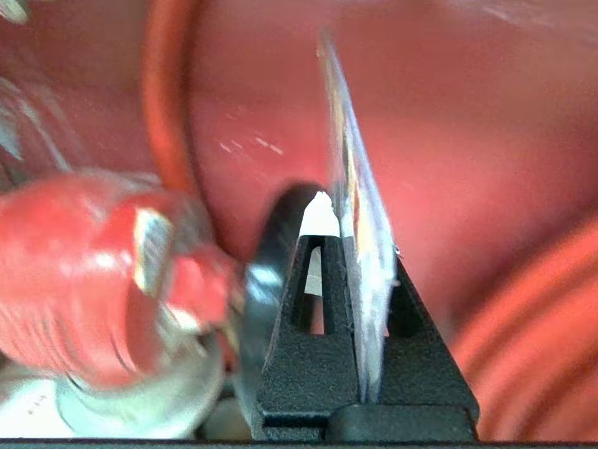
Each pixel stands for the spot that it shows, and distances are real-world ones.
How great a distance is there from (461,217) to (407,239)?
0.120ft

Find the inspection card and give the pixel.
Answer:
(364, 274)

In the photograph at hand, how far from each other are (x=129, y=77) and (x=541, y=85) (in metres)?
0.229

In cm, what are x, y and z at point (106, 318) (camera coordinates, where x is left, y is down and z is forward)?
(8.3, 4.1, 17.3)

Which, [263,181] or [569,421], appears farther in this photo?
[263,181]

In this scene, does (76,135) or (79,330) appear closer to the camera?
(79,330)

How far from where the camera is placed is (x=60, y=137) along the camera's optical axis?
28.7cm

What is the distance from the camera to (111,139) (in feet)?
0.911

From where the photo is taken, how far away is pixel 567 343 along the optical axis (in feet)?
0.645

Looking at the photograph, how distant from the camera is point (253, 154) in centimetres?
25.3

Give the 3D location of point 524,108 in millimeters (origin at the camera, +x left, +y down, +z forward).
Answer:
(-112, -58, 195)

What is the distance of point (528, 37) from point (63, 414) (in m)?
0.331

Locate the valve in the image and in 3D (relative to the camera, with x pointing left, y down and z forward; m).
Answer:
(61, 280), at (0.102, 0.024, 0.172)

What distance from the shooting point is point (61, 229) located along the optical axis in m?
0.175

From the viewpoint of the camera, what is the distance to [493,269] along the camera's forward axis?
0.811 ft

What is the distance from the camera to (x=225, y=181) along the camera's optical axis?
0.271m

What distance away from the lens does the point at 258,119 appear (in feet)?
0.783

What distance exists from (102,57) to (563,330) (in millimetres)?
301
